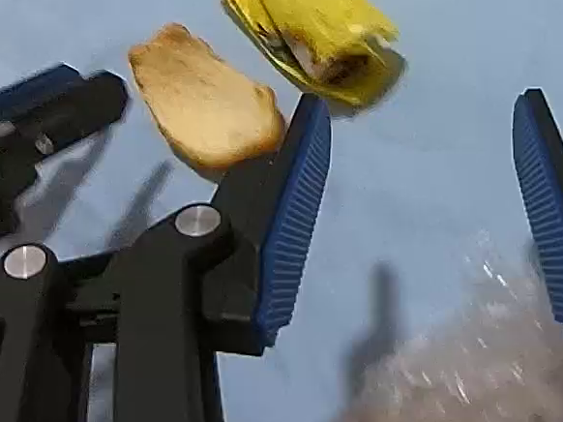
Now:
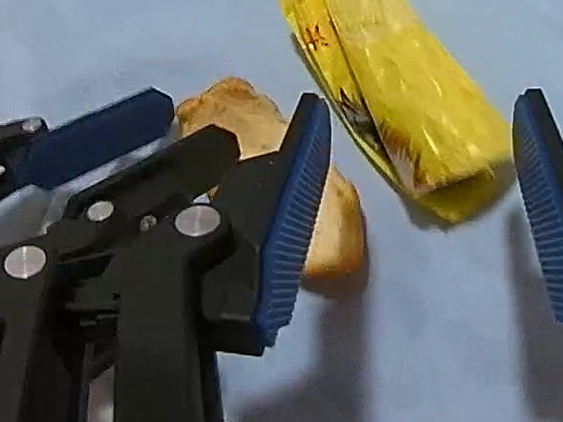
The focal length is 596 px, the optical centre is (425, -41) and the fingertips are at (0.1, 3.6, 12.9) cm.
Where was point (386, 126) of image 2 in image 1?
[289, 29]
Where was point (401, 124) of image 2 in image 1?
[298, 22]
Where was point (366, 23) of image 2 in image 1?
out of view
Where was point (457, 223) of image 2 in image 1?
[361, 106]
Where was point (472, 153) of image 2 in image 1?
[354, 31]
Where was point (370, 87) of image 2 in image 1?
[276, 7]
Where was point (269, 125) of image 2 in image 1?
[206, 64]
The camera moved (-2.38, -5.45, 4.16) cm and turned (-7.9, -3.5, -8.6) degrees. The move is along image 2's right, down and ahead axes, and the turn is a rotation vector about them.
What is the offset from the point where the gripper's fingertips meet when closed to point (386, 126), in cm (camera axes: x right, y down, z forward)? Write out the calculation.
In image 1: (289, 29)
Lens distortion: small
Without the rotation = (289, 29) rotated by (7.9, 3.5, 8.6) degrees = (325, -72)
Shift in y = -72 - 126 = -198 px
Pixels from centre = -72 - (-41) = -31 px
Depth = (focal length · move down - pixels from centre · move ahead) / shift = (596 · (-5.45) - (-31) · 4.16) / (-198) = (-3248.2 - (-128.96)) / (-198) = -3119.24 / (-198) = 15.8 cm
Right of the camera ≈ -1.1 cm
Down from the camera ≈ 4.6 cm
From the fingertips = (right, down, depth) - fingertips = (-1.1, 4.6, 15.8) - (0.1, 3.6, 12.9) = (-1.2, 1.0, 2.9) cm
Between the fingers? no
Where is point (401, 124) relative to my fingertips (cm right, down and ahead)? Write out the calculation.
In image 1: (298, 22)
Lens distortion: small
Without the rotation = (298, 22) rotated by (7.9, 3.5, 8.6) degrees = (334, -77)
Shift in y = -77 - 124 = -201 px
Pixels from centre = -77 - (-41) = -36 px
Depth = (focal length · move down - pixels from centre · move ahead) / shift = (596 · (-5.45) - (-36) · 4.16) / (-201) = (-3248.2 - (-149.76)) / (-201) = -3098.44 / (-201) = 15.4 cm
Right of the camera ≈ -0.7 cm
Down from the camera ≈ 4.4 cm
From the fingertips = (right, down, depth) - fingertips = (-0.7, 4.4, 15.4) - (0.1, 3.6, 12.9) = (-0.8, 0.8, 2.5) cm
Between the fingers? no
